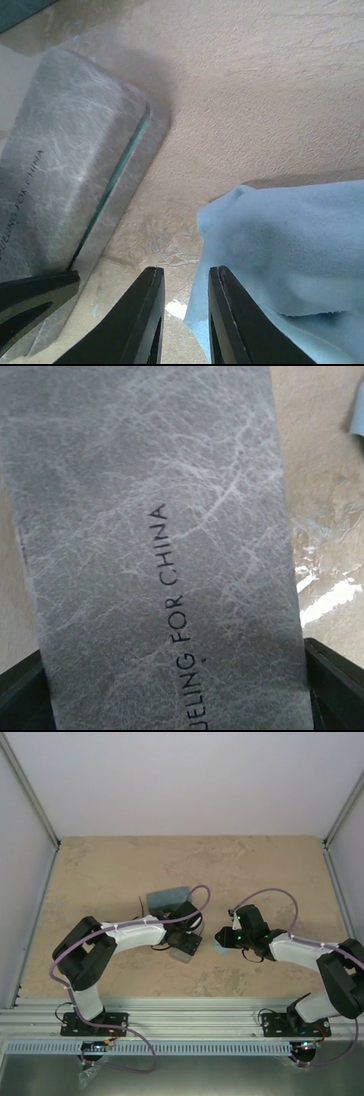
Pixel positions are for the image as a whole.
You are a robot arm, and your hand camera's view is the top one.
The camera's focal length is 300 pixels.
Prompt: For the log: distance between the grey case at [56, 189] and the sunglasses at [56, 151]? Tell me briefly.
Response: Close to 1.7 cm.

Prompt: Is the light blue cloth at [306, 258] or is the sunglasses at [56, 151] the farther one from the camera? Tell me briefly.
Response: The sunglasses, it's more distant.

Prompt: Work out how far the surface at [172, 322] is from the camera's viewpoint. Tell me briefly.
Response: I'd estimate 13.7 cm.

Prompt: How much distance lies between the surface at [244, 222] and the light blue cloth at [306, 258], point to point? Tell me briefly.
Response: My estimate is 2.3 cm.

